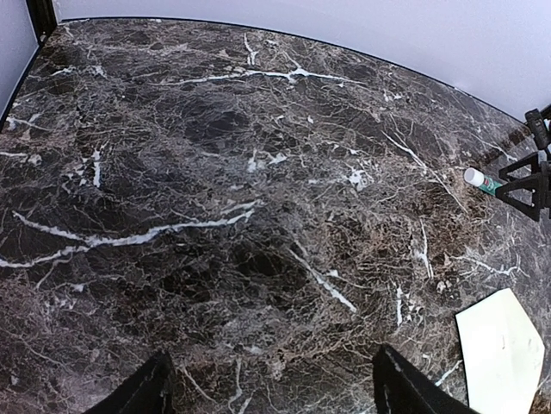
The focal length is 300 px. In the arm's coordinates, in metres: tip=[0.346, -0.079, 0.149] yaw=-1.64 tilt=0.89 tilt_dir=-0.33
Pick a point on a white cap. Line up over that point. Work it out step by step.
White cap: pixel (473, 176)
Where the gripper would land: (221, 349)
Gap right in the image: about 0.346 m
Gap up in the image: about 0.200 m
Image right, in the arm's axes = (cos(yaw), sin(yaw)) = (cos(-1.64), sin(-1.64)) = (-0.069, -0.998)
Image up, in the arm's axes = (-sin(yaw), cos(yaw)) = (0.998, -0.069)
Move = gap right * image right + gap up * image up = 0.346 * (-0.069, -0.998) + 0.200 * (0.998, -0.069) = (0.176, -0.359) m
Target = tip + move = (0.346, -0.079) + (0.176, -0.359) = (0.522, -0.438) m
Length of the move = sqrt(0.176^2 + (-0.359)^2) = 0.400 m
Lined up to begin with (within 0.02 m)? 0.400 >= 0.02, so no
